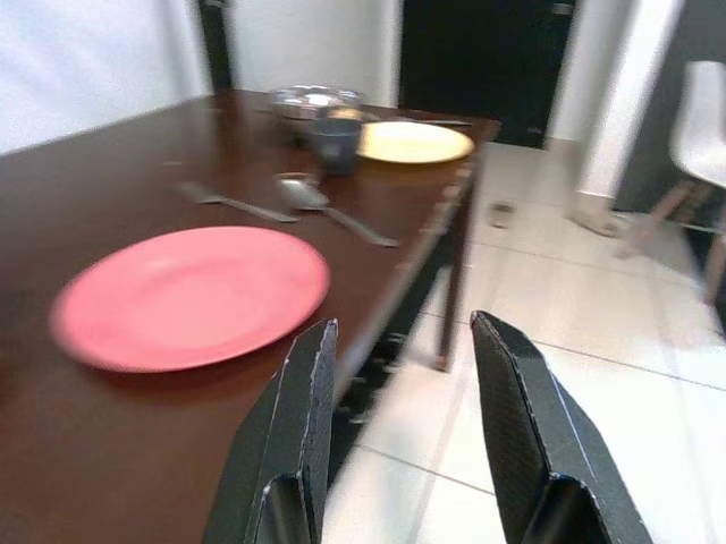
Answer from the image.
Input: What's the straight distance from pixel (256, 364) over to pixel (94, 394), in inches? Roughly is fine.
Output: 4 in
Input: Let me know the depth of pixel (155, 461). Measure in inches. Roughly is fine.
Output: 10 in
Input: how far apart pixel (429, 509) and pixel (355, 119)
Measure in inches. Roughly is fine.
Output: 29 in
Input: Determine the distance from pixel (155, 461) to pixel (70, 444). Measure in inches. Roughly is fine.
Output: 2 in
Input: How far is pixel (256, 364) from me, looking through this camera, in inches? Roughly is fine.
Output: 12 in
